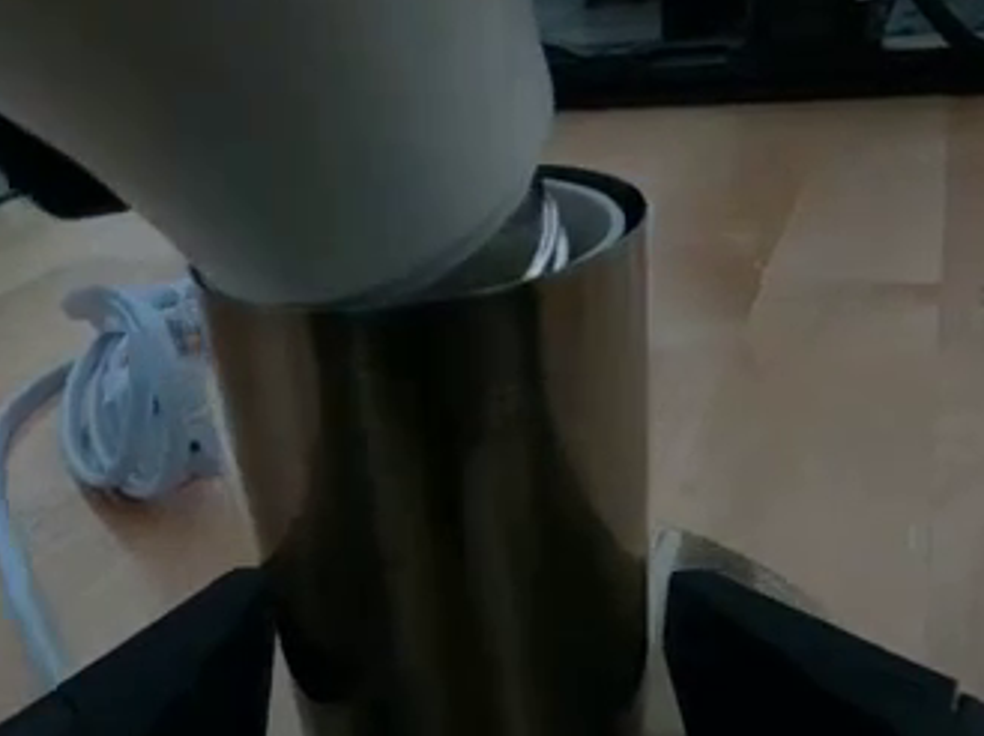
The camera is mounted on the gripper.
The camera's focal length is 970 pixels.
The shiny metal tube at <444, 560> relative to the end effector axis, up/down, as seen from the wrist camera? Up: 1.6 centimeters
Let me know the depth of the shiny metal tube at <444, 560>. Around 8.6 centimeters
